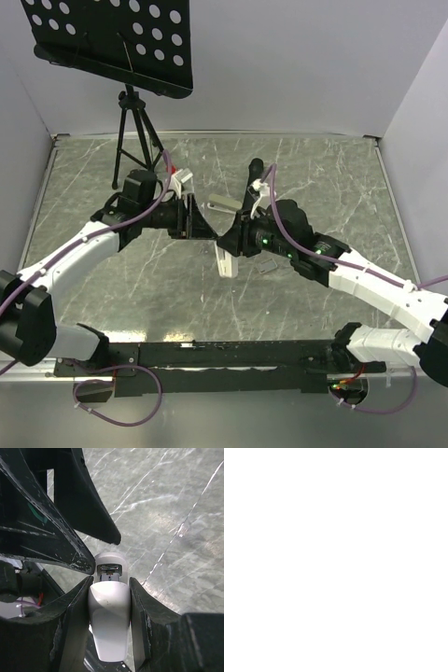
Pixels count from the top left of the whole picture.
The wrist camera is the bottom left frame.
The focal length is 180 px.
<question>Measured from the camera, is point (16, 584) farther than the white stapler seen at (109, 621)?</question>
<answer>yes</answer>
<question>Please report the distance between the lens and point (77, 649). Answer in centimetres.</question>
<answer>approx. 9.5 centimetres</answer>
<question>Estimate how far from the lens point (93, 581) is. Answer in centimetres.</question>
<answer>approx. 14.8 centimetres</answer>
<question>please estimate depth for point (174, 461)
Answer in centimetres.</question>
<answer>approx. 34.0 centimetres</answer>
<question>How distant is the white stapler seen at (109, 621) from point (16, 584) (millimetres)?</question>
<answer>approx. 374 millimetres</answer>
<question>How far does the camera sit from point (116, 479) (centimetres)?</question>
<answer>approx. 41.5 centimetres</answer>
